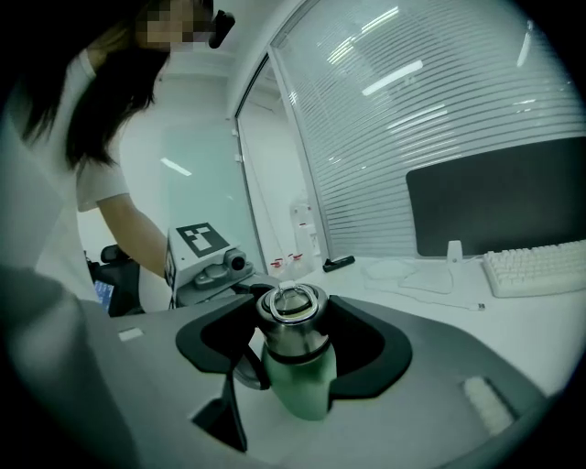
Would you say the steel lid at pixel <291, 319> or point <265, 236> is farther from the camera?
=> point <265, 236>
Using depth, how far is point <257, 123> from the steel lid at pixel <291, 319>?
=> 2.39 m
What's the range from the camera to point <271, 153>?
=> 1.80 m
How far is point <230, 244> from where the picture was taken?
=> 0.17 m
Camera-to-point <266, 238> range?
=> 1.65 m
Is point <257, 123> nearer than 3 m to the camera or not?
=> yes
